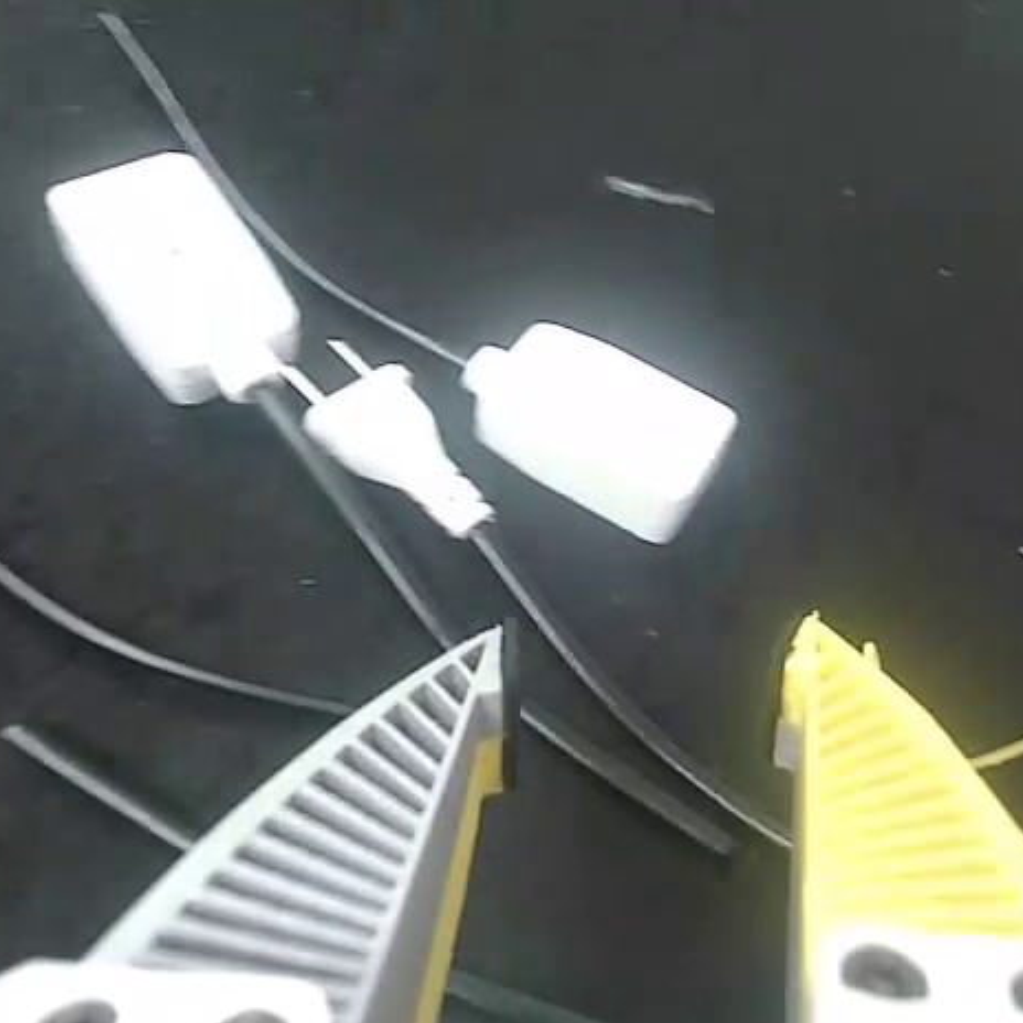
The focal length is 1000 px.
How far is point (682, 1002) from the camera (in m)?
0.174
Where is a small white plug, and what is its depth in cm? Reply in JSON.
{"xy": [371, 424], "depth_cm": 20.4}
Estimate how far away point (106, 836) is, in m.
0.167
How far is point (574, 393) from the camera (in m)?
0.209
